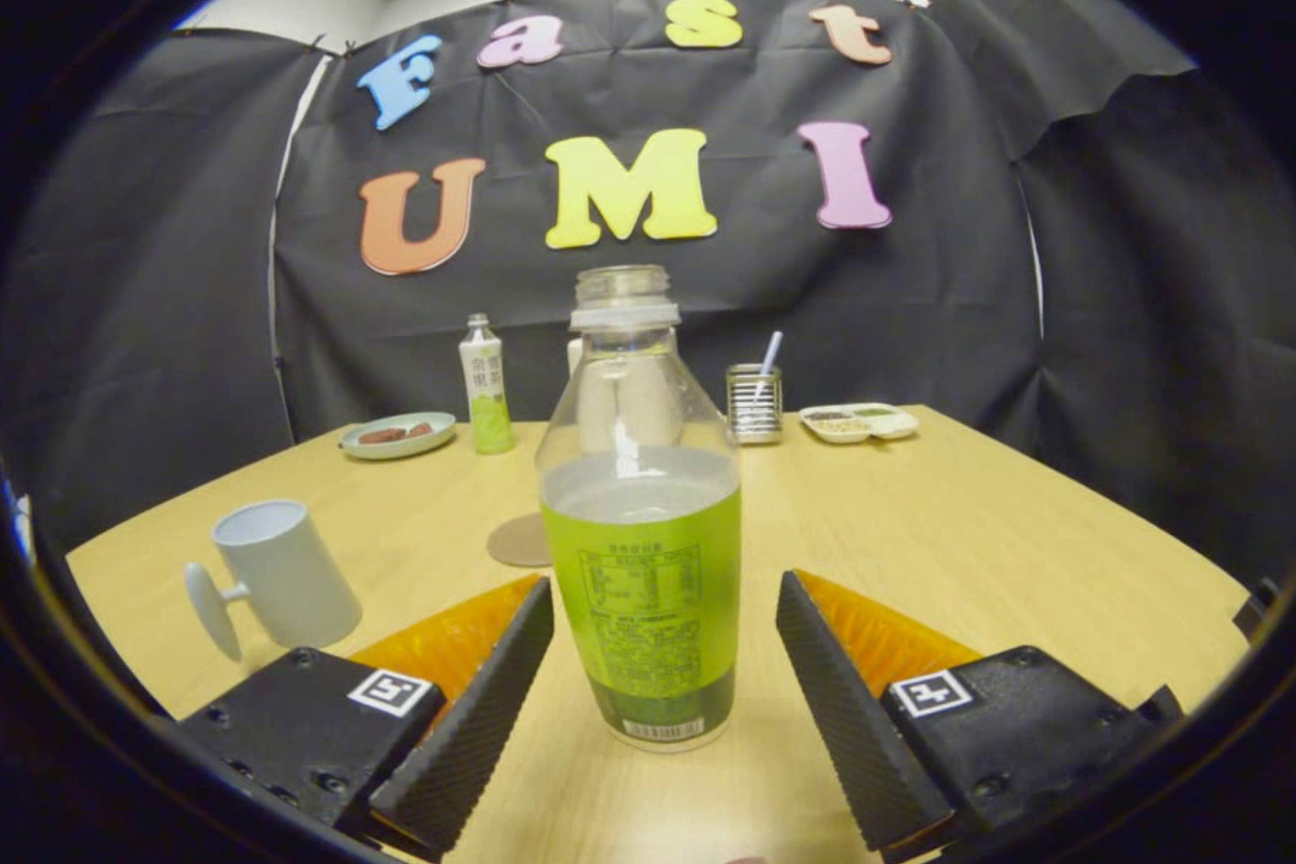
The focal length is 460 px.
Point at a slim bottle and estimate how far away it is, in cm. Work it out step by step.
Pixel: (637, 451)
Opposite edges: (545, 521), (738, 498)
Size in the image = sqrt((738 - 545)^2 + (521 - 498)^2) = 194 px
Physical size ≈ 5.7 cm
Distance from the camera = focal length * physical size / size in the image = 460 * 5.7 / 194 = 13.5 cm
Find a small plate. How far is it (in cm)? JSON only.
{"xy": [386, 451], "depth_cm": 58.9}
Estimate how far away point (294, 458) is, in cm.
60.2
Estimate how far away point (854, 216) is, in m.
0.79
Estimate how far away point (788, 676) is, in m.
0.19
